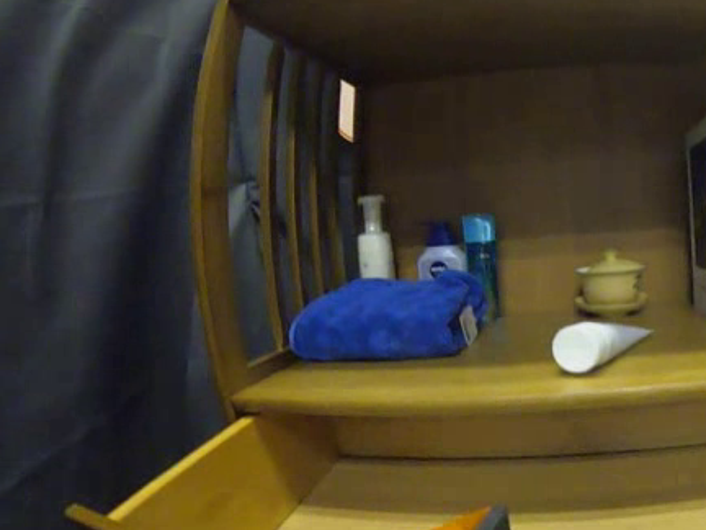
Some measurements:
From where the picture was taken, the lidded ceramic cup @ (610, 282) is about 55.1 cm away.
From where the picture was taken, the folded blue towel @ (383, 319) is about 50.0 cm away.
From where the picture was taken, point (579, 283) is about 64.8 cm away.
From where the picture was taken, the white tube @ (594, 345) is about 35.0 cm away.
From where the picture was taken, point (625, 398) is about 30.8 cm away.
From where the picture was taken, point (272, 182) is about 53.8 cm away.
